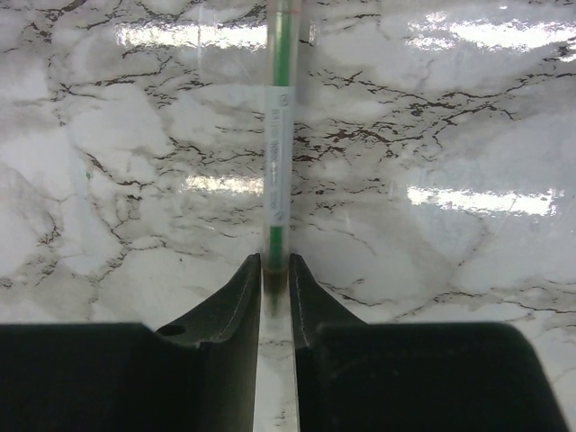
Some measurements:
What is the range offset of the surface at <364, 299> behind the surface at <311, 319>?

~0.072 metres.

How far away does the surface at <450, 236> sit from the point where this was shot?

~0.136 metres.

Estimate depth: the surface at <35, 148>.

~0.152 metres.

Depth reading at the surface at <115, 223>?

~0.160 metres.

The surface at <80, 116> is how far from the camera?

~0.143 metres.

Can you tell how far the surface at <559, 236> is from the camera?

~0.129 metres.

